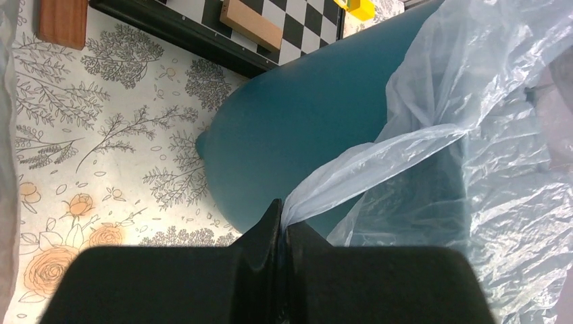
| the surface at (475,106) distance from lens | 12.5 cm |
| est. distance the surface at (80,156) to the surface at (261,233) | 23.4 cm |
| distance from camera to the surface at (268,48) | 34.3 cm |
